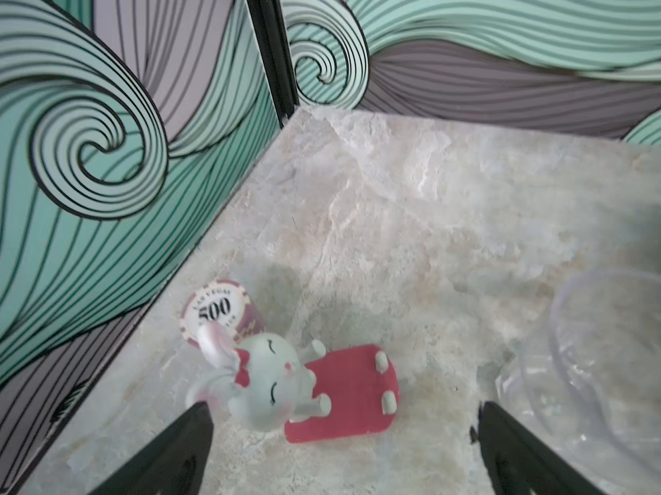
What's the spatial distance between the bunny figurine at pixel column 270, row 386 and the spot at pixel column 146, row 209? Measure in inches. Roughly is fine. Number only.
=> 10
Which has the larger distance to the camera, the bunny figurine at pixel column 270, row 386 or the poker chip at pixel column 214, row 306?
=> poker chip
Work out whether the spot at pixel column 307, row 471 or the spot at pixel column 393, row 194 is the more distant one.
=> spot at pixel column 393, row 194
